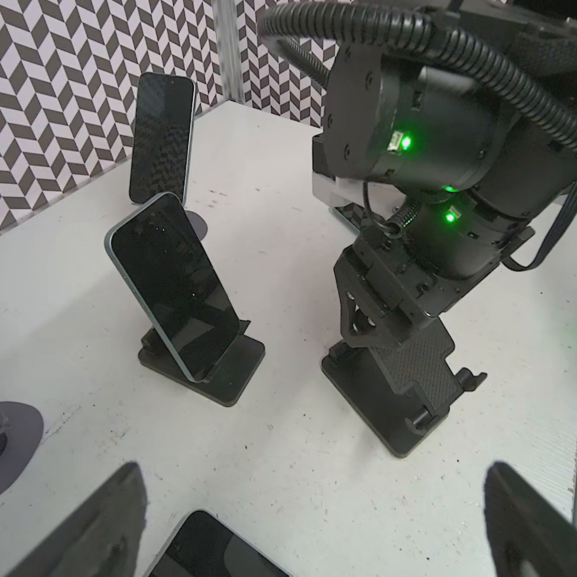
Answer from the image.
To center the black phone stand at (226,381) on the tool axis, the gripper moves 72 millimetres left and 190 millimetres down.
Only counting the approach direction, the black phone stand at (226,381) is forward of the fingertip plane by 232 millimetres.
